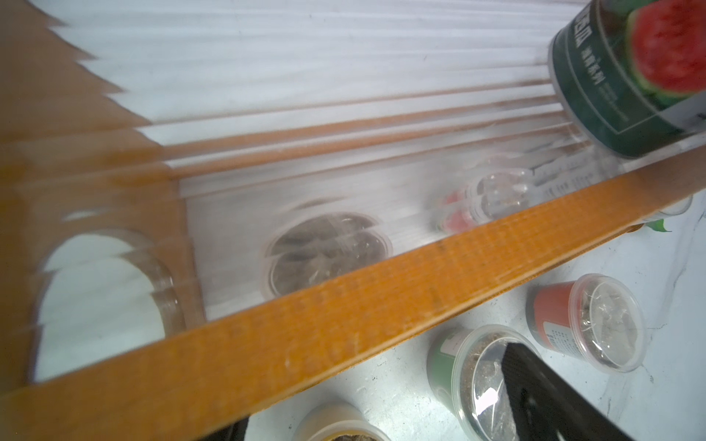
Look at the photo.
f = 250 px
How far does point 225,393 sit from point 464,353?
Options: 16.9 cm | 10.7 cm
16.9 cm
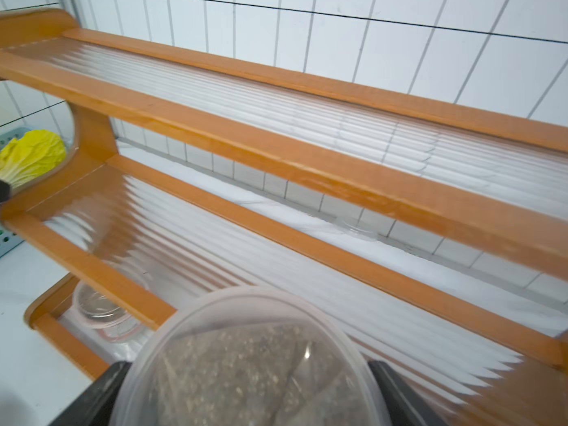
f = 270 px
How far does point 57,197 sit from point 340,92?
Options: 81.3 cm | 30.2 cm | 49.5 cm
30.2 cm
